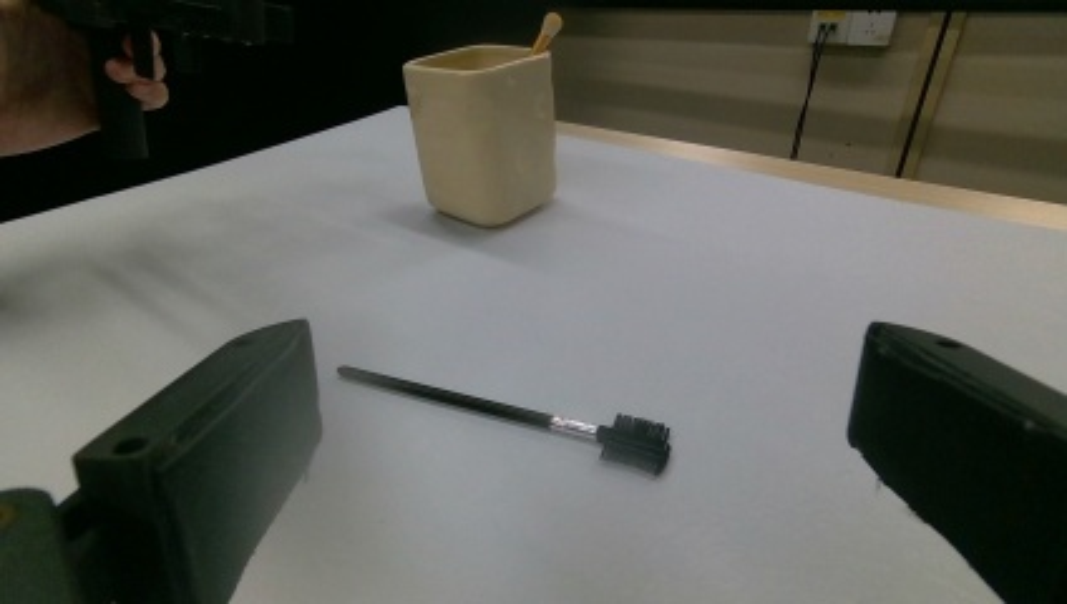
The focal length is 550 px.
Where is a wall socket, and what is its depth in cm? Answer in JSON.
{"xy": [864, 28], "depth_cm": 118.5}
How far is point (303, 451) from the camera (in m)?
0.082
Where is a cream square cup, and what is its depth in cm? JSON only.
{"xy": [481, 132], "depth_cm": 35.0}
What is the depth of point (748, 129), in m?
1.445
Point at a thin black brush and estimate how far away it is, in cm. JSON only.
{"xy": [512, 411], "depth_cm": 23.9}
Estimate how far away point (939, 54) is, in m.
1.148
